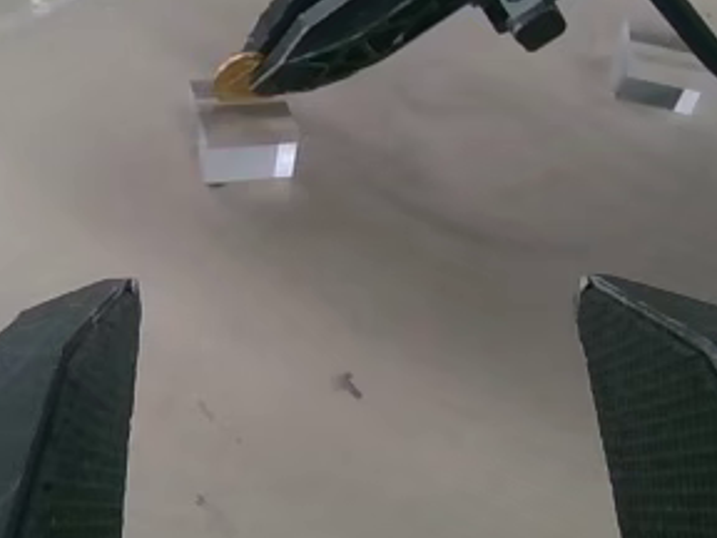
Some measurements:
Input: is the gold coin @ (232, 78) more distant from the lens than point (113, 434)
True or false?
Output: True
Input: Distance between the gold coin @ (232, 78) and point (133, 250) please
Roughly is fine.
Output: Roughly 6 cm in a straight line.
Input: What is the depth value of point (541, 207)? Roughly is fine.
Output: Looks like 31 cm.
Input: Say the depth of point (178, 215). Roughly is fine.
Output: Around 29 cm.
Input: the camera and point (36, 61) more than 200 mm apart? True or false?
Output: True
